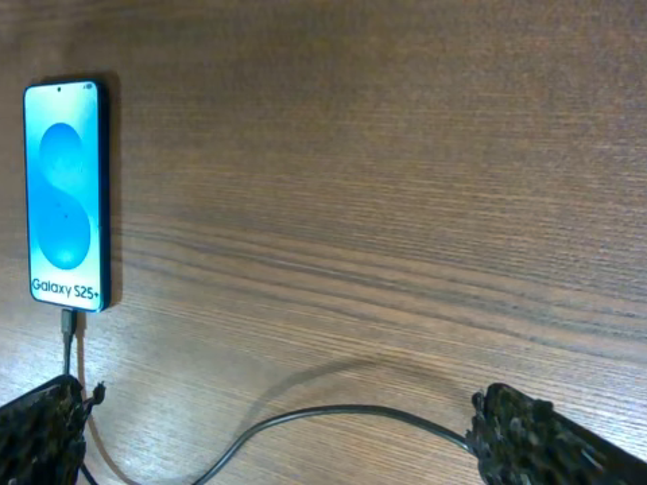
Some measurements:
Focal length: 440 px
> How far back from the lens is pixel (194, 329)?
around 0.278 m
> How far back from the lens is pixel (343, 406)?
around 0.251 m
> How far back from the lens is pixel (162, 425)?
around 0.294 m
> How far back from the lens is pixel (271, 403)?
around 0.266 m
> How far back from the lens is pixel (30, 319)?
around 0.326 m
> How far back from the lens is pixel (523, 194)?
around 0.214 m
